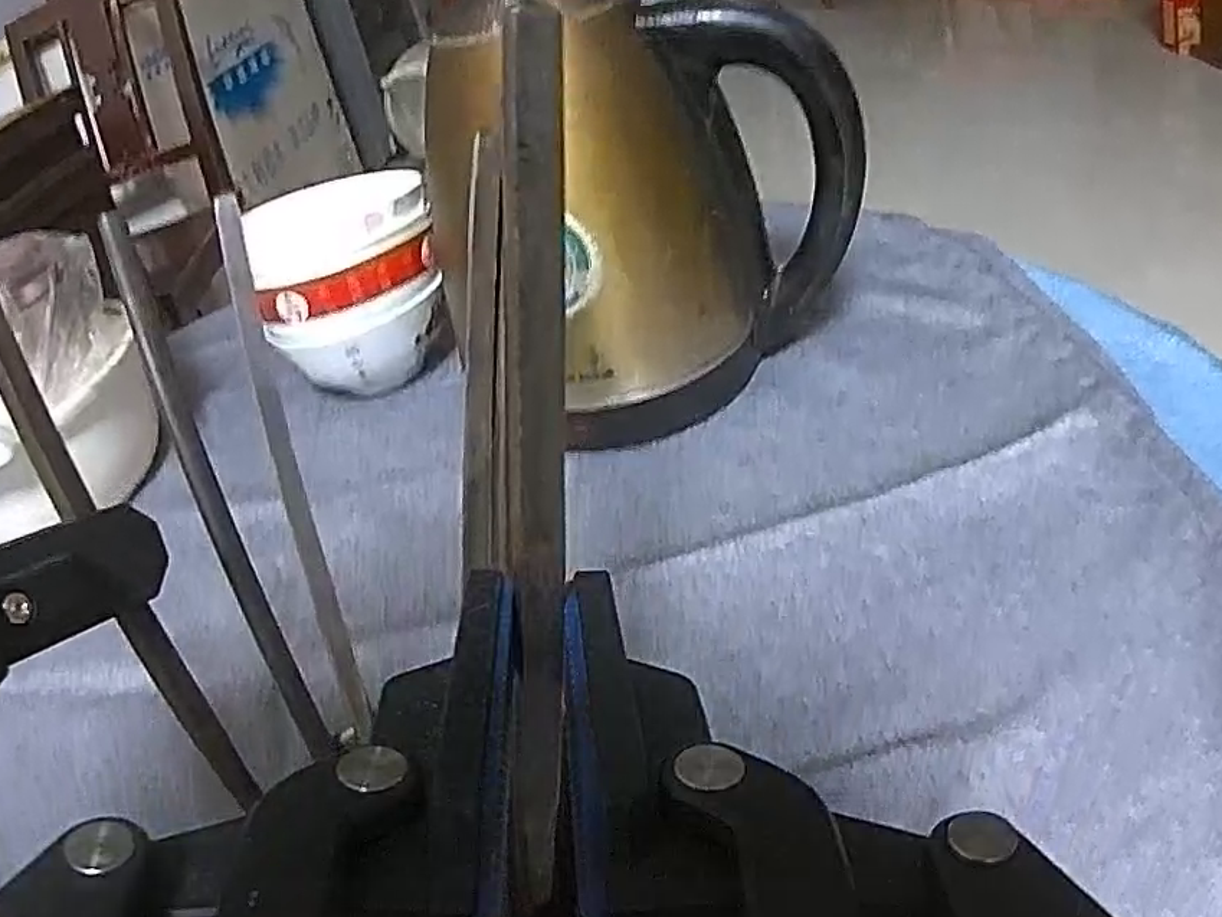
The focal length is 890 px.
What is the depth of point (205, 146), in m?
1.473
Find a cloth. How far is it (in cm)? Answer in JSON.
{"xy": [939, 570], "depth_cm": 30.2}
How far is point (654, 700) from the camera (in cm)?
9.4
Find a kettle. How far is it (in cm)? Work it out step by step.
Pixel: (674, 285)
Edge pixels: (584, 448), (669, 1)
Apparent span = sqrt((669 - 584)^2 + (448 - 1)^2) = 455 px
Real span: about 20.7 cm
Depth = focal length * real span / apparent span = 890 * 20.7 / 455 = 40.5 cm
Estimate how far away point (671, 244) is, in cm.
37.6
